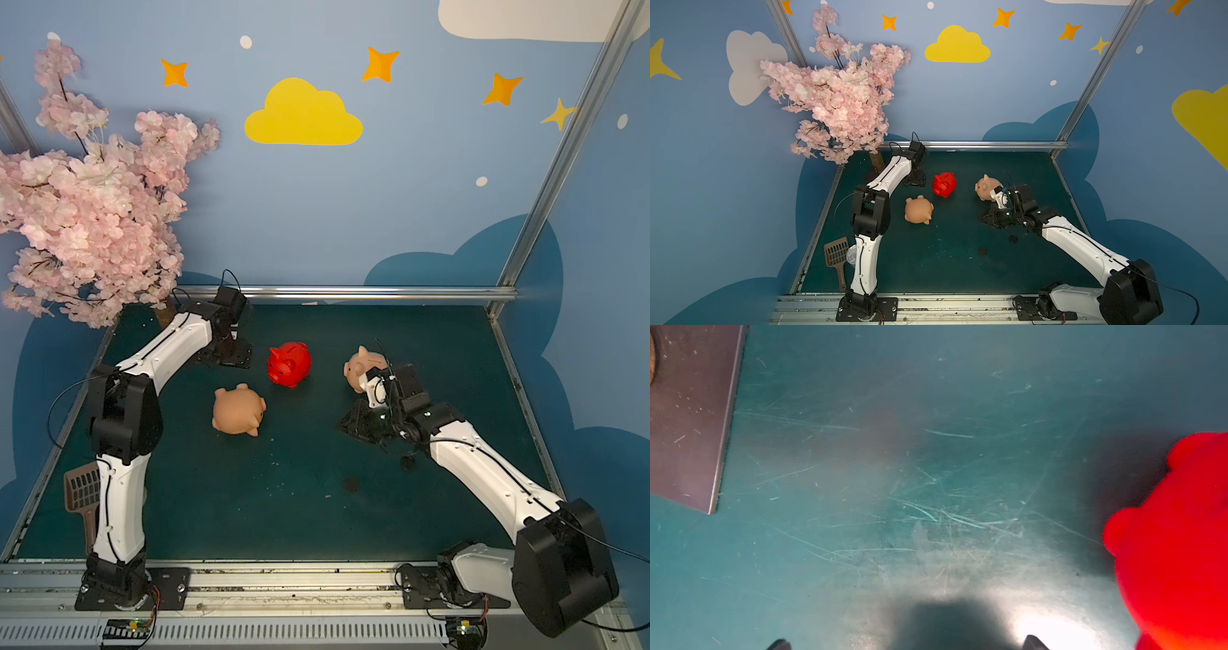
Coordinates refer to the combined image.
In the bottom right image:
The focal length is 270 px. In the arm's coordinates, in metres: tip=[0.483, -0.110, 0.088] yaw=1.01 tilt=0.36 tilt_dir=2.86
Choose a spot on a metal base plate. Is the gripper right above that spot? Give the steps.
Metal base plate: pixel (689, 396)
Going straight down, the gripper lands at: (917, 552)
Error right in the picture ≈ -0.140 m
Error up in the picture ≈ 0.091 m
Picture right, in the arm's axes = (cos(yaw), sin(yaw)) = (cos(1.01), sin(1.01)) = (0.532, 0.847)
Picture up, in the arm's axes = (-sin(yaw), cos(yaw)) = (-0.847, 0.532)
Move = error right × picture right + error up × picture up = -0.140 × (0.532, 0.847) + 0.091 × (-0.847, 0.532) = (-0.152, -0.070) m
Goal = tip + move = (0.483, -0.110) + (-0.152, -0.070) = (0.331, -0.180) m
Length of the move = √((-0.152)² + (-0.070)²) = 0.167 m
Lined up (within 0.02 m)? 0.167 ≥ 0.02, so no
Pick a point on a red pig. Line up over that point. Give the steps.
Red pig: pixel (1206, 562)
Going straight down, the gripper lands at: (917, 552)
Error right in the picture ≈ 0.102 m
Error up in the picture ≈ 0.024 m (measured in the arm's xy plane; from this camera angle, the point appears below the landing spot)
Picture right, in the arm's axes = (cos(yaw), sin(yaw)) = (cos(1.01), sin(1.01)) = (0.532, 0.847)
Picture up, in the arm's axes = (-sin(yaw), cos(yaw)) = (-0.847, 0.532)
Move = error right × picture right + error up × picture up = 0.102 × (0.532, 0.847) + 0.024 × (-0.847, 0.532) = (0.034, 0.099) m
Goal = tip + move = (0.483, -0.110) + (0.034, 0.099) = (0.517, -0.011) m
Length of the move = √(0.034² + 0.099²) = 0.105 m
Lined up before the move (within 0.02 m)? 0.105 ≥ 0.02, so no
